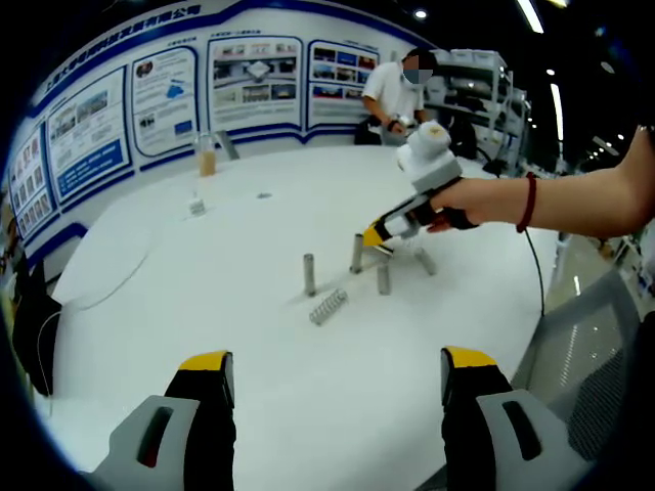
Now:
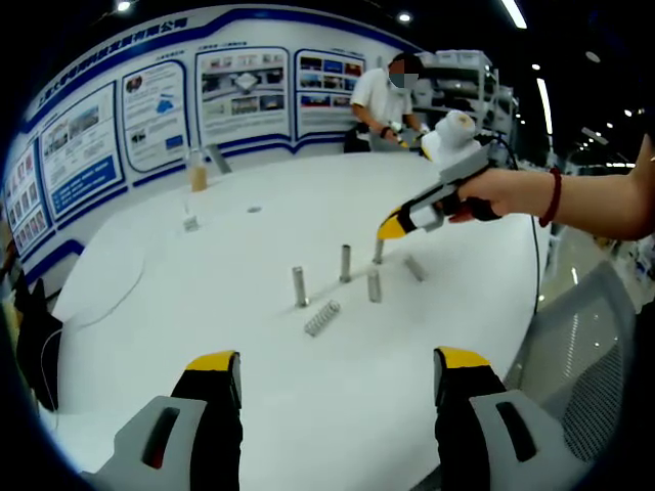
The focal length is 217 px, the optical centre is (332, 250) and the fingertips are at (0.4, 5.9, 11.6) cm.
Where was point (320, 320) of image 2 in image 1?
[326, 308]
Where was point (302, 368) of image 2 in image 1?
[306, 359]
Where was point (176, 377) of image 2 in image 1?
[170, 377]
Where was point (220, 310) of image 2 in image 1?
[224, 297]
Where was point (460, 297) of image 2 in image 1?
[468, 294]
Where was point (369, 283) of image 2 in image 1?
[379, 275]
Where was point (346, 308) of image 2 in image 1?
[354, 299]
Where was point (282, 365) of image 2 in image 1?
[286, 356]
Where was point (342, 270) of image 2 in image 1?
[353, 260]
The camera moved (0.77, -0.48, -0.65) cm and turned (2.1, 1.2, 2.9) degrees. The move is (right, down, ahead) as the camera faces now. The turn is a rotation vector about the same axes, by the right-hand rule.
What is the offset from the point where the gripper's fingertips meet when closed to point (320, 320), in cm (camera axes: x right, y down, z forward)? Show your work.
Same point in image 1: (326, 308)
Lens distortion: small
Without the rotation = (326, 308) rotated by (-2.1, -1.2, -2.9) degrees = (325, 317)
Parallax in x = 325 - 320 = 5 px, too small to triangulate
Depth ≈ 25.5 cm
Right of the camera ≈ -1.6 cm
Down from the camera ≈ 8.5 cm
From the fingertips = (right, down, depth) - fingertips = (-1.6, 8.5, 25.5) - (0.4, 5.9, 11.6) = (-2.0, 2.6, 13.9) cm
Between the fingers? no
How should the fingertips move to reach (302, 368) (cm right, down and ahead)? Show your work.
Same point in image 1: (306, 359)
Lens distortion: too large to triangulate
Depth ≈ 20.1 cm
Right of the camera ≈ -3.2 cm
Down from the camera ≈ 12.3 cm
From the fingertips = (right, down, depth) - fingertips = (-3.2, 12.3, 20.1) - (0.4, 5.9, 11.6) = (-3.6, 6.4, 8.5) cm
Between the fingers? no
